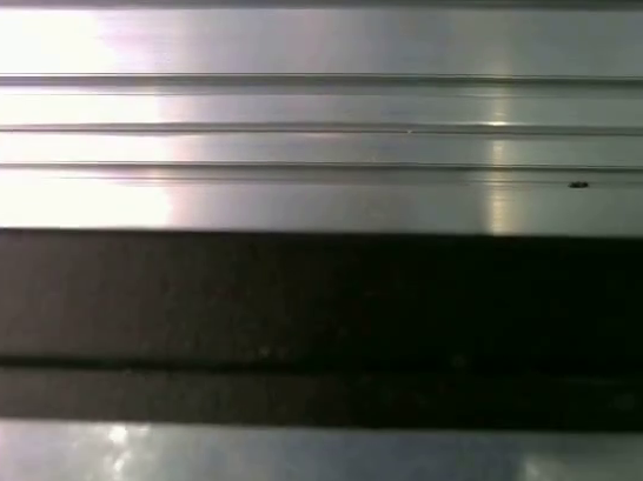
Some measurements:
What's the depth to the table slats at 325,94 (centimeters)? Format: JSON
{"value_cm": 20.6}
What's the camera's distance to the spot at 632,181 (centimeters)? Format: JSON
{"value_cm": 20.6}
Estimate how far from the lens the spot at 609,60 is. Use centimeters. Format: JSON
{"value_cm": 20.3}
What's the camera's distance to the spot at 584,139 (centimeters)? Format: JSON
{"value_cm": 20.6}
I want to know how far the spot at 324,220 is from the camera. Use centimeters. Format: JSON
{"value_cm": 21.1}
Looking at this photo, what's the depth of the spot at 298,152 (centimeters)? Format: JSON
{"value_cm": 20.8}
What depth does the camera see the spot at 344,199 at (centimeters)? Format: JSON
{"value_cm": 21.0}
